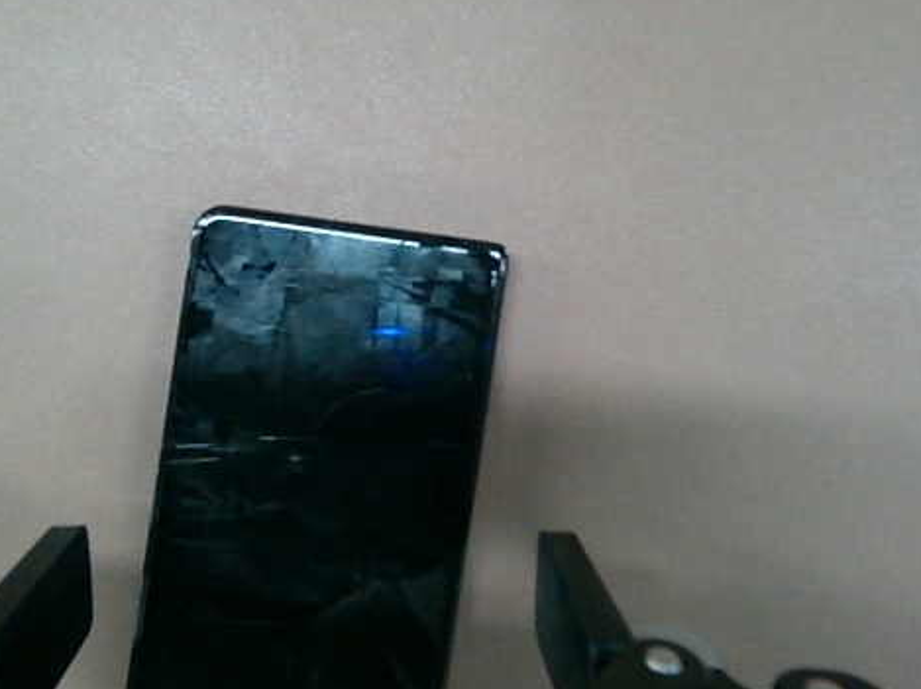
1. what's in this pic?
A black slab that looks like a smartphone with a smudged, glossy face lies on a plain beige-grey surface, with dark gripper fingers at the bottom edges.
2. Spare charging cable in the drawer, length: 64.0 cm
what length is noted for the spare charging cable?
The spare charging cable is noted as 64.0 cm long.
3. Estimate how much forward motion is left before the fingertips come level with the long black phone @ x=315, y=470. Answer in cm. Number only.
0.6
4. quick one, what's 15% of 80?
12
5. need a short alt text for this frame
Dark, glossy phone-like device lying between two gripper fingers on a plain surface.
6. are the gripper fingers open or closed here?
Open, spread apart
